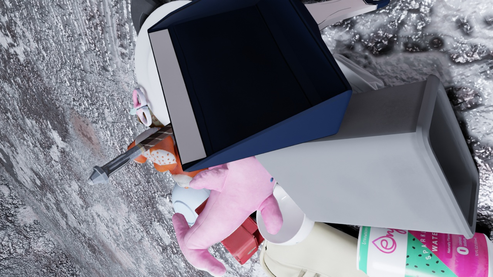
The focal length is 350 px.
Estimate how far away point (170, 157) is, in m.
0.68
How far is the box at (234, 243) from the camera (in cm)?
71.6
